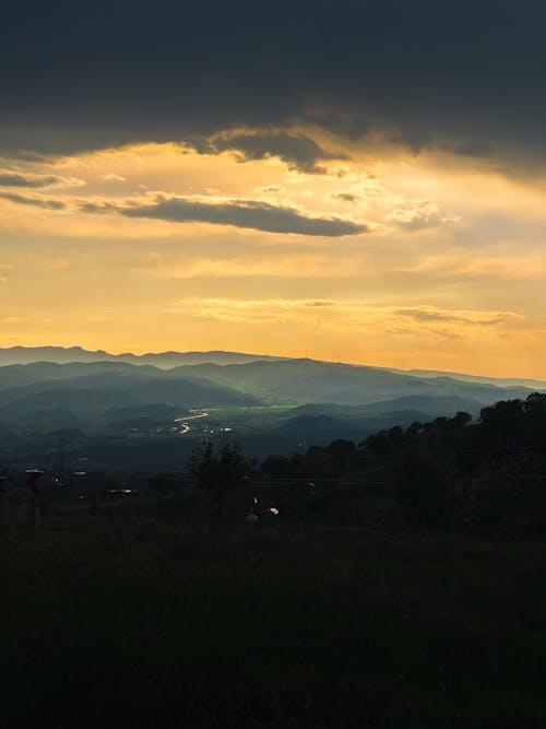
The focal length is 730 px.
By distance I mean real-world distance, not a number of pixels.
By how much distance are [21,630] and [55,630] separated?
938mm

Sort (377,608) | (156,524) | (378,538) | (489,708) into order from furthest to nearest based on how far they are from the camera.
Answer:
(156,524) > (378,538) > (377,608) > (489,708)

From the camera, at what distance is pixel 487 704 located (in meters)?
16.8

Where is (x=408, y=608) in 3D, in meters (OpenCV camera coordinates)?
(5.00, 8.95, 27.00)

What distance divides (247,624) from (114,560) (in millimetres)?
14293

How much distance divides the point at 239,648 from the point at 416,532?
192 ft

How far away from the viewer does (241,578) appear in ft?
103

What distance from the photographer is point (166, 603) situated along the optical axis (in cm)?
2538

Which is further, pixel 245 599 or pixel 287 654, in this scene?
pixel 245 599

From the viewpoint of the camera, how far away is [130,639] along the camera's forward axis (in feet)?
67.2

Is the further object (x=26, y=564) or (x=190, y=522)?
(x=190, y=522)

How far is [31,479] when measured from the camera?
5181 centimetres

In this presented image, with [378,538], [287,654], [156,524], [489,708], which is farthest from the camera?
[156,524]

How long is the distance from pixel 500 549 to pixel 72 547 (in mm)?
27439

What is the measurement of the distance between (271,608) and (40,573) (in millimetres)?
11267

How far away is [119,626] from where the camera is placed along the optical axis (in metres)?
21.8

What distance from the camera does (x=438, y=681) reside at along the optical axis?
18.6 metres

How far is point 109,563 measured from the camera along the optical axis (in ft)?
111

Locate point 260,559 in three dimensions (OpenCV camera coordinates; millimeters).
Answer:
(-663, 10258, 38781)

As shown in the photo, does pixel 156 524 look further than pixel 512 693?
Yes

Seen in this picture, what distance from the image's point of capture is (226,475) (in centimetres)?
7512

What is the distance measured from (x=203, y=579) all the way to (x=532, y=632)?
13.0 meters

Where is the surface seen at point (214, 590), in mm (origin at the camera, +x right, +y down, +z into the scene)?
(-2237, 8656, 28141)
